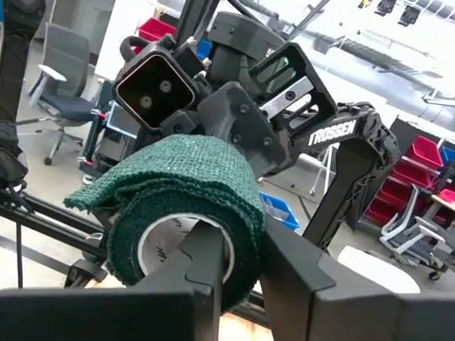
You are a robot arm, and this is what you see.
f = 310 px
<question>so is the green bandage roll at 182,203 left of the tool tip or what</question>
<answer>Yes.</answer>
<question>wrist view, fingers at the green bandage roll at 182,203, up or down?</question>
<answer>Up.</answer>
<question>Range to the green bandage roll at 182,203?</question>
<answer>0.090 metres.</answer>
